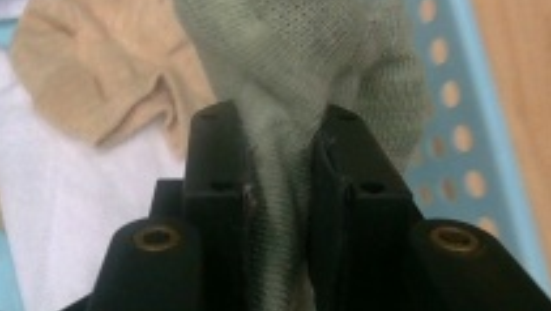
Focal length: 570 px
What's the distance to the point at (178,124) from the camera position? In m, please. Reply in plain English.
Answer:
In this image, the depth of the point at (178,124) is roughly 0.215 meters.
Is the point at (400,231) in excess of 0.05 meters from the lens? (Y/N)
Answer:
Y
does the point at (455,186) exceed 0.5 meters in distance from the camera
(Y/N)
Answer:
N
From where this photo was taken, how far away is the point at (299,236)? In m, please. Reply in plain English.
Answer:
The z-distance from the camera to the point at (299,236) is 0.092 meters.
